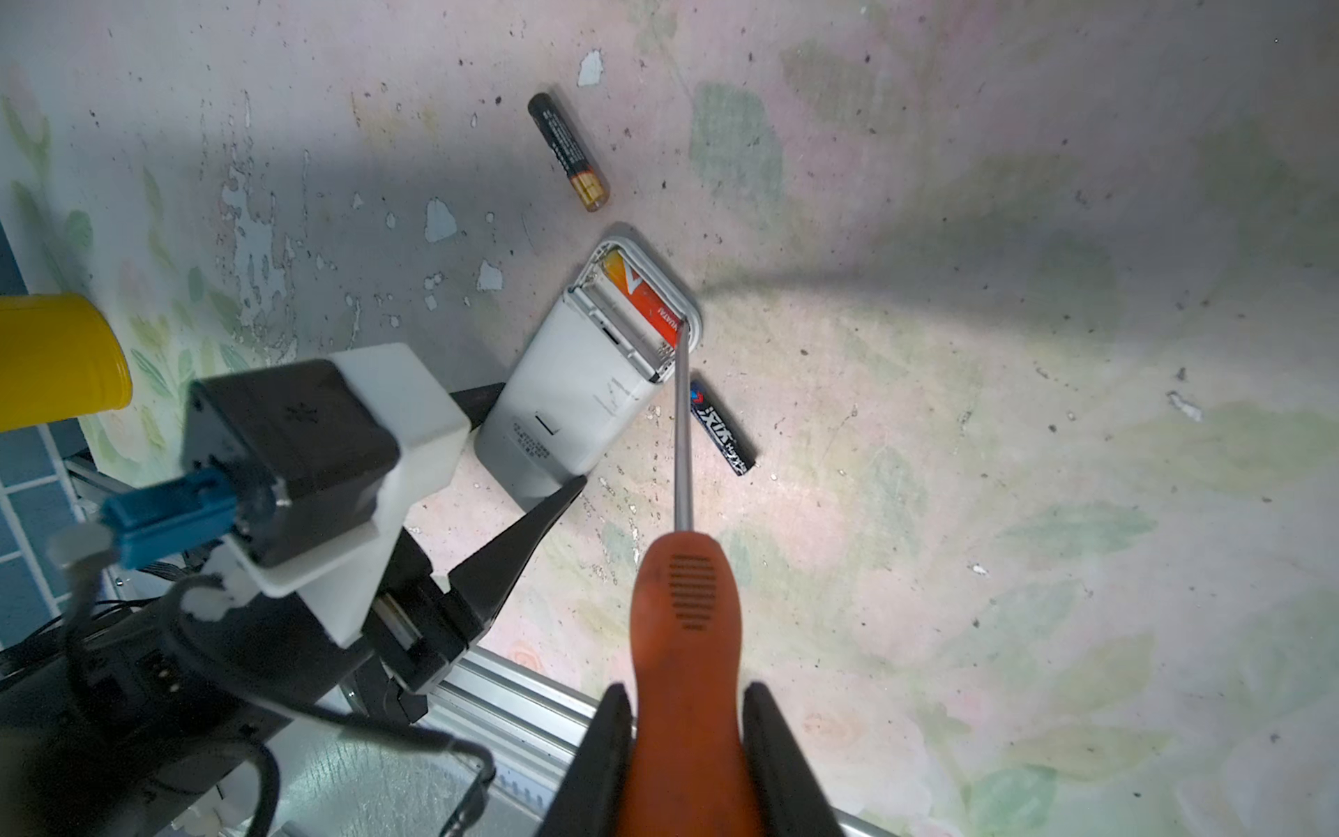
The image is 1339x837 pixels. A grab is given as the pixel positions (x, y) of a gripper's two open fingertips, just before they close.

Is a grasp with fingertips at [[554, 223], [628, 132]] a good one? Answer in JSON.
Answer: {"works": true}

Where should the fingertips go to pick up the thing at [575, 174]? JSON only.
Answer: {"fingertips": [[549, 183], [600, 123]]}

